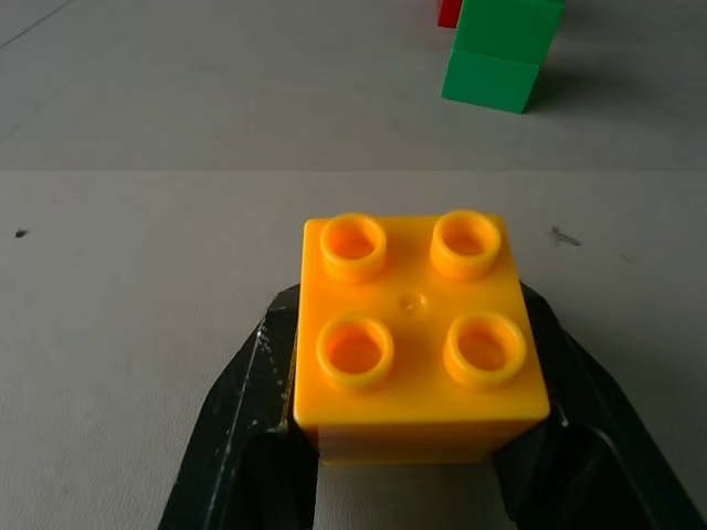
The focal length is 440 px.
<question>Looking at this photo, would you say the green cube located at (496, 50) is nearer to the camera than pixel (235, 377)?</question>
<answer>no</answer>
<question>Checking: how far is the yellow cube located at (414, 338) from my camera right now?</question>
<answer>64 millimeters</answer>
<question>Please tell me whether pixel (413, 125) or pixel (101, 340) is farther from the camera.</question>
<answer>pixel (413, 125)</answer>
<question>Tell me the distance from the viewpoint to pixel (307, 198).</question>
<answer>137 millimeters</answer>
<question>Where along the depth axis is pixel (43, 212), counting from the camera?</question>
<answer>134 millimeters</answer>
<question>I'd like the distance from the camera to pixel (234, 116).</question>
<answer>168 millimeters</answer>
